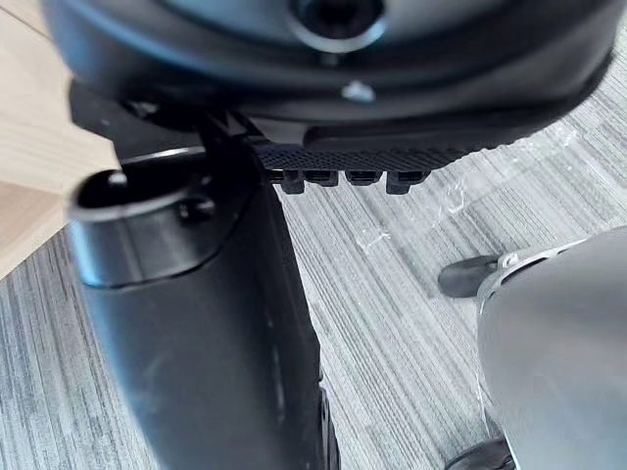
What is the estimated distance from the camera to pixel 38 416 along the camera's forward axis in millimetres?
849

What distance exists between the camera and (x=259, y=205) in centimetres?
4.6

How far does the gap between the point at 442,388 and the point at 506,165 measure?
16.62 inches

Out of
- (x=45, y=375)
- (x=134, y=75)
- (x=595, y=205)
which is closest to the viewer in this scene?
(x=134, y=75)

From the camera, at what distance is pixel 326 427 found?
7.5cm

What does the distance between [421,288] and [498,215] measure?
0.191 m

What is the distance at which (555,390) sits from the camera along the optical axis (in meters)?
0.135

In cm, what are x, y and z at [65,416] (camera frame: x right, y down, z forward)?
(-71.1, 49.2, 80.3)

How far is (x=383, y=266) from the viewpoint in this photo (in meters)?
0.586

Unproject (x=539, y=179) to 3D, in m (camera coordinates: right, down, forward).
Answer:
(0.394, -0.109, 0.522)

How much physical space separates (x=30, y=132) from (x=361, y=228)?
1.688ft

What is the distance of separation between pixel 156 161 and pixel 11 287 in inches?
55.40

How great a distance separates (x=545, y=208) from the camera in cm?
51.2

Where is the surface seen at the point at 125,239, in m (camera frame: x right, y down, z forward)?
(-0.021, 0.000, 0.033)

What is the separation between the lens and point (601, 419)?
0.372ft

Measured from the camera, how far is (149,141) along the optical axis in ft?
0.130

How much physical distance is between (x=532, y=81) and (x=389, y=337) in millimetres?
570

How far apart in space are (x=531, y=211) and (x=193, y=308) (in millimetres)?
624

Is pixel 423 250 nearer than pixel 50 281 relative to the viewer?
Yes

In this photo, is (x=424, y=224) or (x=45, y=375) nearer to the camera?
(x=424, y=224)

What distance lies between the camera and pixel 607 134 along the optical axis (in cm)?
49.8

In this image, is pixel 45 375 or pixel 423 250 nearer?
pixel 423 250

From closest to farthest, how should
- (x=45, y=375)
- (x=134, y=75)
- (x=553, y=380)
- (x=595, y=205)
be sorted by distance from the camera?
(x=134, y=75) → (x=553, y=380) → (x=595, y=205) → (x=45, y=375)
